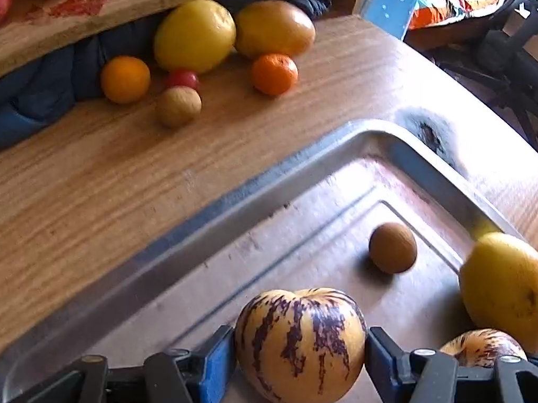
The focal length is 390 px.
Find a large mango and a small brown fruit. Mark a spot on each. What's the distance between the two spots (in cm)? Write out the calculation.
Large mango: pixel (508, 284), depth ≈ 17.8 cm
Small brown fruit: pixel (392, 247), depth ≈ 20.5 cm
Gap across the image ≈ 5.9 cm
Depth gap = 20.5 - 17.8 = 2.7 cm
Straight-line distance = √(gap across the image² + depth gap²) = √(5.9² + 2.7²) = 6.5 cm
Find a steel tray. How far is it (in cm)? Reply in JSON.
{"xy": [213, 213], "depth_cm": 20.0}
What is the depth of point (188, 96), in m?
0.23
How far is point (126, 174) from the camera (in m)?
0.22
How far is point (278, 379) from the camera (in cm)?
12.8
